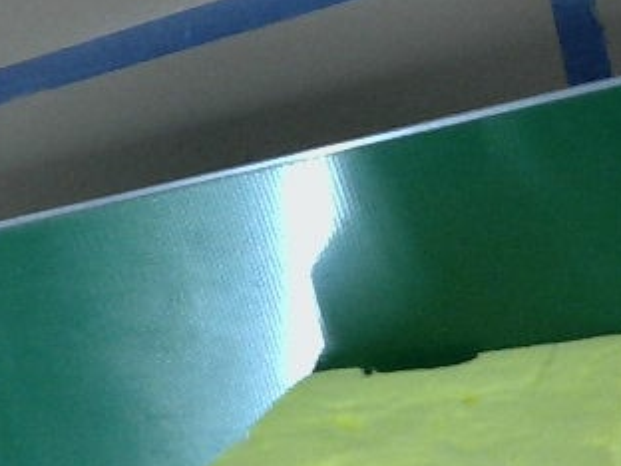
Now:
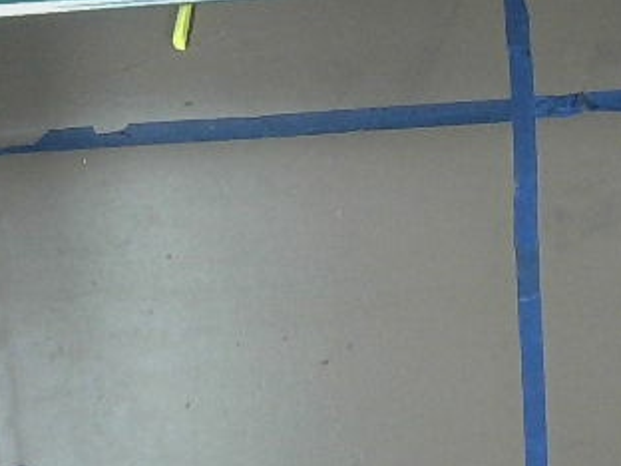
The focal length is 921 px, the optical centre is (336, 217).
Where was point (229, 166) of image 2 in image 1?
out of view
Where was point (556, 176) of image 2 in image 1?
out of view
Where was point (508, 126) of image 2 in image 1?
out of view
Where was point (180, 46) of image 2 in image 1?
out of view
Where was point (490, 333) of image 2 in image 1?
out of view
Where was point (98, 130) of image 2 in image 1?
out of view
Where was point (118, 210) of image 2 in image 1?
out of view
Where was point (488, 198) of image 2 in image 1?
out of view
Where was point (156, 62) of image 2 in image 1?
out of view
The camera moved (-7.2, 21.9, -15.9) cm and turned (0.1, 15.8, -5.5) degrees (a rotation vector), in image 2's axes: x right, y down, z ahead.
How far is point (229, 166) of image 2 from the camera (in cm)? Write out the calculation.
In image 1: out of view, so can't triangulate
Depth ≈ 41.0 cm
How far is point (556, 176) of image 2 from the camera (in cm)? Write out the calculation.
In image 1: out of view, so can't triangulate
Depth ≈ 40.2 cm
